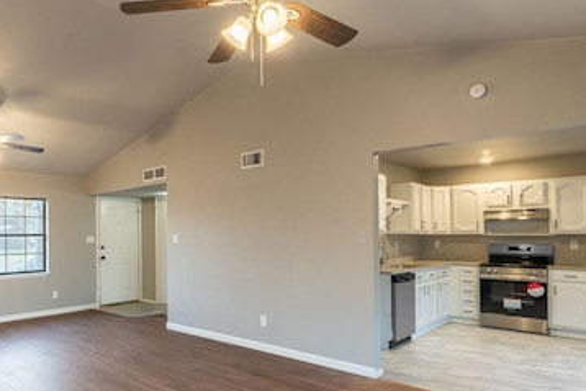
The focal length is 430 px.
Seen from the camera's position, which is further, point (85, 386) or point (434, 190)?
point (434, 190)

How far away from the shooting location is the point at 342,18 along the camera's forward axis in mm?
3362

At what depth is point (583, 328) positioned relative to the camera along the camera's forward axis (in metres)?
6.01

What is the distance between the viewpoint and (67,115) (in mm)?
4864

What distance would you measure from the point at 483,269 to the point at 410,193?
1.47 m

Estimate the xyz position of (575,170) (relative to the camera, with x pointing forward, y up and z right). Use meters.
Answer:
(6.76, 0.28, 3.68)

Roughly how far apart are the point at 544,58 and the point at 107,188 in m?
5.86

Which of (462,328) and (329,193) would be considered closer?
(329,193)

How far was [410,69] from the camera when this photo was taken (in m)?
4.07

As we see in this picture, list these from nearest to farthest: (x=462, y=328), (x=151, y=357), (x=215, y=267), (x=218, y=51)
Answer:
(x=218, y=51) < (x=151, y=357) < (x=215, y=267) < (x=462, y=328)

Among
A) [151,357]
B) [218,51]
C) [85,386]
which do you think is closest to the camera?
[218,51]

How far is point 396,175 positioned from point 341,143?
107 inches

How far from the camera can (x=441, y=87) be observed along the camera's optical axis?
391 centimetres

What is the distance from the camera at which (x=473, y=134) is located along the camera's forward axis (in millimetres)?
3757

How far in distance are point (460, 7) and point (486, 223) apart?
4705 millimetres

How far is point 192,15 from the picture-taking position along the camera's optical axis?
11.6ft

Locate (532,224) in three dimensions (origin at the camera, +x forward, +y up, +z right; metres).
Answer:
(6.86, -0.46, 3.26)

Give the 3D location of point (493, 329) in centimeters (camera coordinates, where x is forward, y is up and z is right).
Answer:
(640, -187, 263)

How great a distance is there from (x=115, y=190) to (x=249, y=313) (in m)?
3.29

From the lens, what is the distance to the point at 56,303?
6.52m

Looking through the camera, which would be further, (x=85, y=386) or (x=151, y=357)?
(x=151, y=357)

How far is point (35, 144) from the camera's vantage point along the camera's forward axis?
536 cm

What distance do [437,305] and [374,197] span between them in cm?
297
